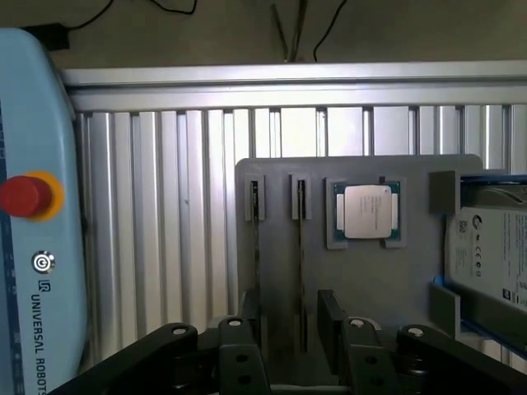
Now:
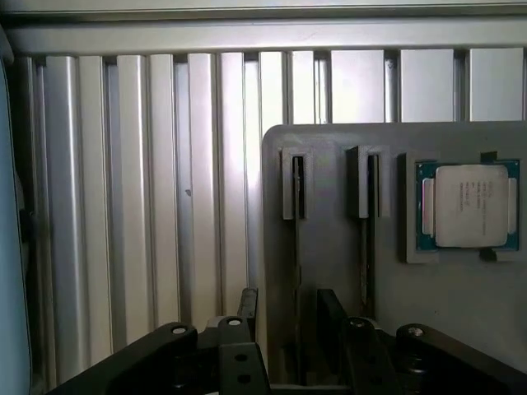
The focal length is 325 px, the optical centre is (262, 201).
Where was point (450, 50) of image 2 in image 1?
[360, 107]
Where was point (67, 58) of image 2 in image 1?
[106, 114]
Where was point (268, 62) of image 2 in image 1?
[239, 115]
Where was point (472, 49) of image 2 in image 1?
[374, 107]
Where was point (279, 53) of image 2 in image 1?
[246, 110]
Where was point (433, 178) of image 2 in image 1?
[343, 193]
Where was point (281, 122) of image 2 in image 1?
[247, 155]
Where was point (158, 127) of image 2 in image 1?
[166, 159]
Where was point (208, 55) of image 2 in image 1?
[199, 111]
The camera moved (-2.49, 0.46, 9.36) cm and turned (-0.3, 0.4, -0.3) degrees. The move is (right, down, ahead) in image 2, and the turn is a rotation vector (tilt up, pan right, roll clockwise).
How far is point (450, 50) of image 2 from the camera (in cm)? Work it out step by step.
Same point in image 1: (360, 107)
Lens distortion: small
Without the rotation = (360, 107) rotated by (0.3, -0.4, 0.3) degrees = (358, 106)
Shift in x = 358 - 450 = -92 px
Pixels from centre = 358 - 262 = 96 px
Depth = (focal length * move right - pixels from centre * move ahead) / shift = (325 * (-2.49) - 96 * 9.36) / (-92) = (-809.25 - 898.56) / (-92) = -1707.81 / (-92) = 18.6 cm
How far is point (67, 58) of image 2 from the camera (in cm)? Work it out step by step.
Same point in image 1: (106, 114)
Lens distortion: small
Without the rotation = (106, 114) rotated by (0.3, -0.4, 0.3) degrees = (103, 111)
Shift in y = 111 - 58 = 53 px
Pixels from centre = 111 - 201 = -90 px
Depth = (focal length * move down - pixels from centre * move ahead) / shift = (325 * 0.46 - (-90) * 9.36) / 53 = (149.5 - (-842.4)) / 53 = 991.9 / 53 = 18.7 cm
